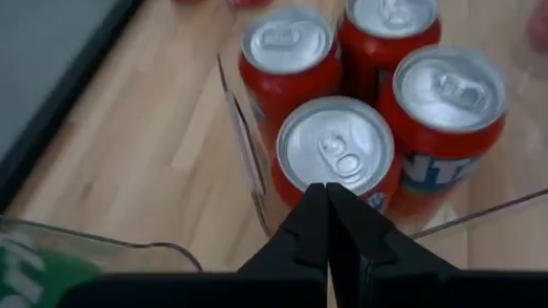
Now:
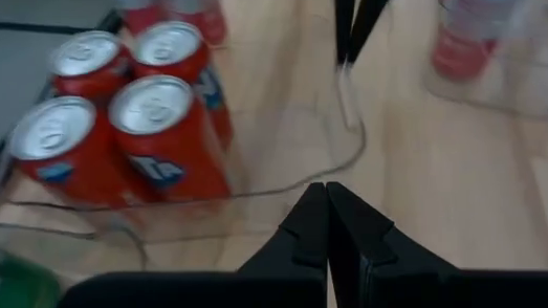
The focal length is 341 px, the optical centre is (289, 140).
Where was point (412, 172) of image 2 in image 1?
[502, 168]
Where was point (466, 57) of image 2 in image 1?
out of view
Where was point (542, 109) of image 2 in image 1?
out of view
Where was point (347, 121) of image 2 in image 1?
hidden
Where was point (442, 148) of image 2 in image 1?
[539, 140]
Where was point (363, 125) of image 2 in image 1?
hidden
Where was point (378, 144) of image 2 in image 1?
hidden
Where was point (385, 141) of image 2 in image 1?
hidden
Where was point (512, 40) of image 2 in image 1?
out of view
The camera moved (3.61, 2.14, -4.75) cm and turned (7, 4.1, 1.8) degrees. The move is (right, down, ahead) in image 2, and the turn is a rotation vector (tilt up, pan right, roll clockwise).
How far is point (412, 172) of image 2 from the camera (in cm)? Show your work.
Match in image 1: (502, 168)
Lens distortion: small
With the camera's turn undone = (502, 168) rotated by (-7, -4.1, -1.8) degrees = (474, 202)
Parallax in x = 474 - 412 = 62 px
Pixels from centre = 474 - 289 = 185 px
Depth = (focal length * move right - pixels from centre * move ahead) / parallax = (341 * 3.61 - 185 * (-4.75)) / 62 = (1231.01 - (-878.75)) / 62 = 2109.76 / 62 = 34.0 cm
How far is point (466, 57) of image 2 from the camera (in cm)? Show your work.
Match in image 1: out of view, so can't triangulate
Depth: about 35.7 cm
